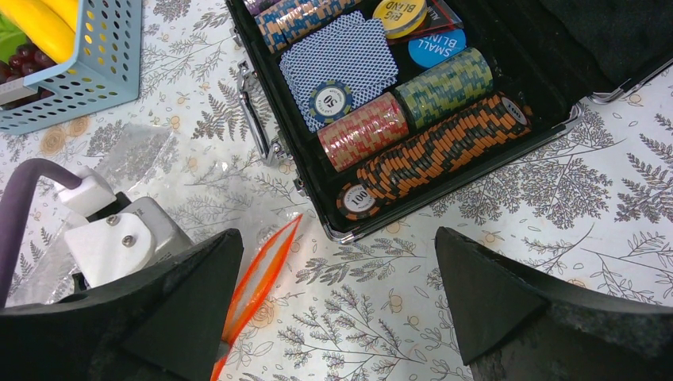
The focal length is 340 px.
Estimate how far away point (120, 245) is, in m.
0.166
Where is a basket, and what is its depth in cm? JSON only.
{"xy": [92, 82], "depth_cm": 35.6}
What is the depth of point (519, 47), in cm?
25.9
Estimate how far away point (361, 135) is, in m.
0.272
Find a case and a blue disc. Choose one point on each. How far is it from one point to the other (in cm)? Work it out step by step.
Case: pixel (568, 49), depth ≈ 24.9 cm
Blue disc: pixel (433, 48), depth ≈ 30.7 cm
Gap across the image ≈ 8.7 cm
Depth gap = 30.7 - 24.9 = 5.8 cm
Distance = √(gap across the image² + depth gap²) = √(8.7² + 5.8²) = 10.5 cm
